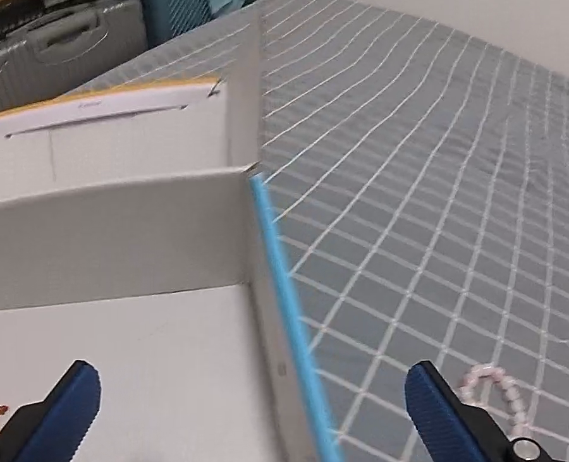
(1) Which is nearer in depth, pixel (440, 347) or pixel (112, 109)?
Solution: pixel (440, 347)
(2) Which is nearer in depth, pixel (383, 375) or pixel (45, 430)?
Solution: pixel (45, 430)
(3) Which is nearer in depth, pixel (145, 38) or pixel (363, 87)?
Solution: pixel (363, 87)
